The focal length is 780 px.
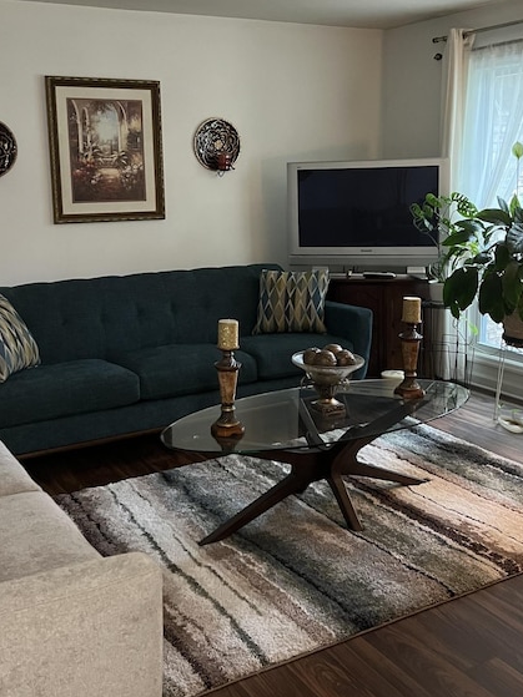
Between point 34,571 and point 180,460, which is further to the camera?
point 180,460

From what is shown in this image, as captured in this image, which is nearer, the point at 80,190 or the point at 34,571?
the point at 34,571

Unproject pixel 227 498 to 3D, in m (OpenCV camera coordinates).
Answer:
(-0.15, 0.66, 3.54)

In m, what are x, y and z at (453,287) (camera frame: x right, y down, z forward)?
(1.07, -0.34, 4.29)

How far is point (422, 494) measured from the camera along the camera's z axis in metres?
3.53

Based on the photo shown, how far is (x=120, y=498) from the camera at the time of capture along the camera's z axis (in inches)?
141

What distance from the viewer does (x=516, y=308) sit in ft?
13.3

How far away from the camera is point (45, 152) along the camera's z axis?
4515 millimetres

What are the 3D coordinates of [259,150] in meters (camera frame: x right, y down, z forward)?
(-0.02, -1.37, 5.27)

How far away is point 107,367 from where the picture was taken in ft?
13.5

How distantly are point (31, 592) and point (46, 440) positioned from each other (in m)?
2.29

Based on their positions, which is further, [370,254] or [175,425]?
[370,254]

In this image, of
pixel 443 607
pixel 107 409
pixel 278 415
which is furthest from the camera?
pixel 107 409

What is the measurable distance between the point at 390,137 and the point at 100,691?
15.8 feet

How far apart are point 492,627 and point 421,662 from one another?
0.31 metres

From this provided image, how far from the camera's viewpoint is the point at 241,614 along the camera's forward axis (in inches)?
104

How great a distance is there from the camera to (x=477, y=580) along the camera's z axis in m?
2.83

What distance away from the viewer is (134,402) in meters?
4.04

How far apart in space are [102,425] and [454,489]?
174 cm

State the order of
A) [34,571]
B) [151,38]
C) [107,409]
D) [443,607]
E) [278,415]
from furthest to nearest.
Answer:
[151,38]
[107,409]
[278,415]
[443,607]
[34,571]

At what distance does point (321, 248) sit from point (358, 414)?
216 centimetres

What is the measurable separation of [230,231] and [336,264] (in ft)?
2.49

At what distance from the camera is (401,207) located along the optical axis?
498cm
